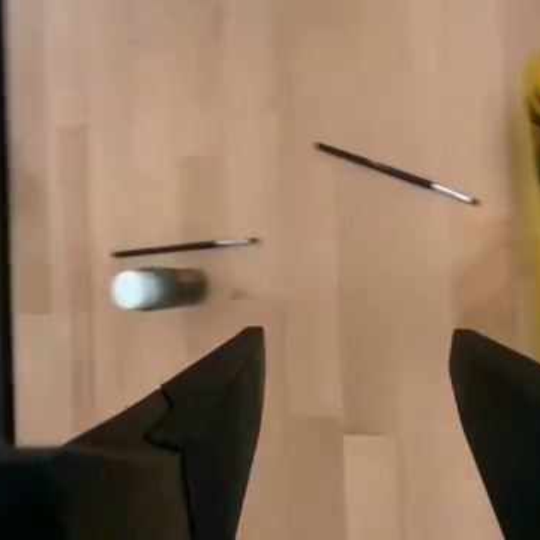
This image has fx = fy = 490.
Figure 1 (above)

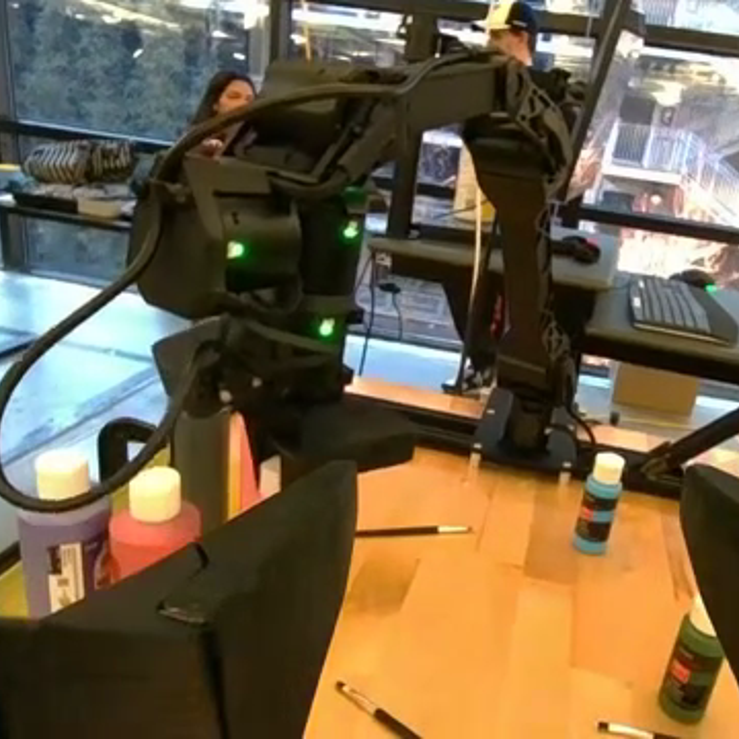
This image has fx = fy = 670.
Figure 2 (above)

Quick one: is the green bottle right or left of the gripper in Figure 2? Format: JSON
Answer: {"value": "right"}
